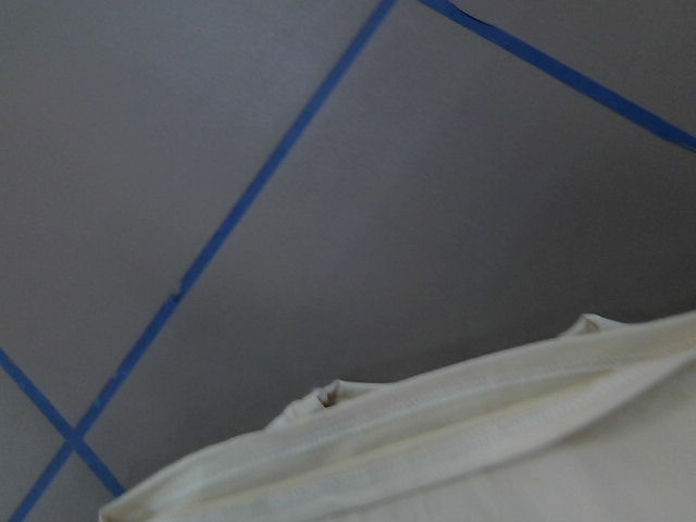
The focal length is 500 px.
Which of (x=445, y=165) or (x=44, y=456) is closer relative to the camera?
(x=445, y=165)

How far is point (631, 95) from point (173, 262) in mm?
307

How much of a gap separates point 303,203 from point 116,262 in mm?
147

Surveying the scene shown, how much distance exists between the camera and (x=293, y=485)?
305 millimetres

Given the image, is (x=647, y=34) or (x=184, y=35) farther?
(x=184, y=35)

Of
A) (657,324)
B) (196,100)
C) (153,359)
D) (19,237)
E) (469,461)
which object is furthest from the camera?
(19,237)

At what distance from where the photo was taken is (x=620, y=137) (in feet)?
0.945

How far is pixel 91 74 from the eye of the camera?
39.7 centimetres

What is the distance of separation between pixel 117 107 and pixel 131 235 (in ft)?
0.340

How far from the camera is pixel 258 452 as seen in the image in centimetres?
31.4

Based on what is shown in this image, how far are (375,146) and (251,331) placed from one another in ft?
0.476

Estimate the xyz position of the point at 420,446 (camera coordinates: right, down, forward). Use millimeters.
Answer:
(41, 107, 288)

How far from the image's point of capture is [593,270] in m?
0.283

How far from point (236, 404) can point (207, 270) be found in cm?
9.1

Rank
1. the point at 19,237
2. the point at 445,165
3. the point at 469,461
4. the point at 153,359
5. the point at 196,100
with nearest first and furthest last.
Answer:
1. the point at 469,461
2. the point at 445,165
3. the point at 153,359
4. the point at 196,100
5. the point at 19,237

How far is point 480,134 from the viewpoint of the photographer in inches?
12.18

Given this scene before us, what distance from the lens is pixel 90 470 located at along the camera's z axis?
345mm

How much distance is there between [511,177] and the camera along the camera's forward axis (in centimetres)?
30.1

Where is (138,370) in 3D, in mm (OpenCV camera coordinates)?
(-145, 76, 346)

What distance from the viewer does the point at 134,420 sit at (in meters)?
0.341

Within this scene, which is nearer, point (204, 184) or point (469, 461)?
point (469, 461)

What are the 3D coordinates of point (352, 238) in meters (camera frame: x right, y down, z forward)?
(0.002, -0.013, 0.321)

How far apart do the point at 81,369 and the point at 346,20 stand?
30.8 centimetres
